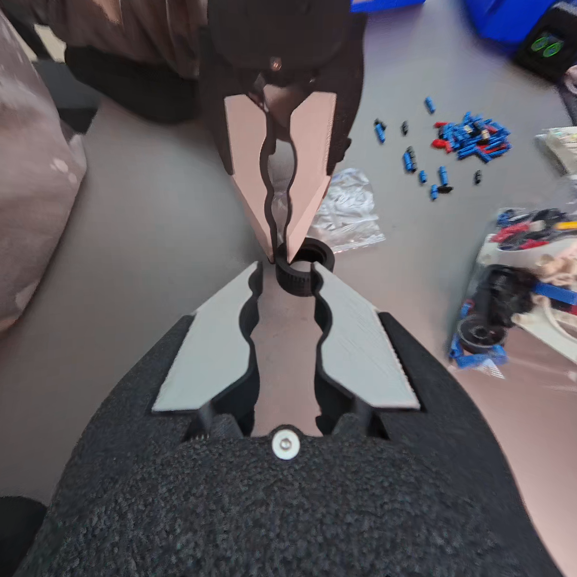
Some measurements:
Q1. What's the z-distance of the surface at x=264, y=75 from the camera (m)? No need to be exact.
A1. Roughly 0.14 metres

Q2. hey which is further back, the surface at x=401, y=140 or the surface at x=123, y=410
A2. The surface at x=401, y=140

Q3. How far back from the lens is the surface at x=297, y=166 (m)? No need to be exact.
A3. Roughly 0.15 metres

